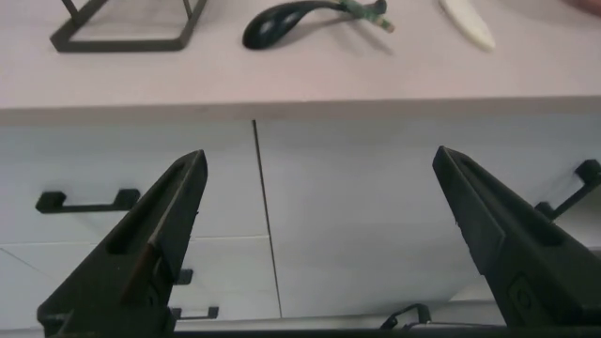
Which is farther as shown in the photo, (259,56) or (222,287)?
(222,287)

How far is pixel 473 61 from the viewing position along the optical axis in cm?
27.8

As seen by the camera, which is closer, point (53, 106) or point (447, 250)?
point (53, 106)

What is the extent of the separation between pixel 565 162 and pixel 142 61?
1.491 ft

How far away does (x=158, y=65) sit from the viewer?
0.263 meters

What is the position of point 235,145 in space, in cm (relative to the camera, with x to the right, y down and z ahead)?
(-5.9, -2.5, 28.4)

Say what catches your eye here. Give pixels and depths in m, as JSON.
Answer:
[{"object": "spoon", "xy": [292, 22], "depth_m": 0.281}]

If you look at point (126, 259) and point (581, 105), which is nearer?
point (126, 259)

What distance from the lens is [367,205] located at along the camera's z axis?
390 millimetres

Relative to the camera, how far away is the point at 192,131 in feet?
0.874

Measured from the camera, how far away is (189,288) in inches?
24.08

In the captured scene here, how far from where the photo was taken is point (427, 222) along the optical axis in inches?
17.20

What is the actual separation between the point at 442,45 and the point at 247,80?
193 millimetres

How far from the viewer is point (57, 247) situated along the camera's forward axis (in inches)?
16.96

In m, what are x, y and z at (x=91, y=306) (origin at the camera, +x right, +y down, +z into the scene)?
(-0.043, 0.028, 0.063)

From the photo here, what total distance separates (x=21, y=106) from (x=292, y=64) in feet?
0.695

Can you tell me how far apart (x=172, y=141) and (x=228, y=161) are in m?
0.056

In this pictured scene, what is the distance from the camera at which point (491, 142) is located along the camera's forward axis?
305 mm
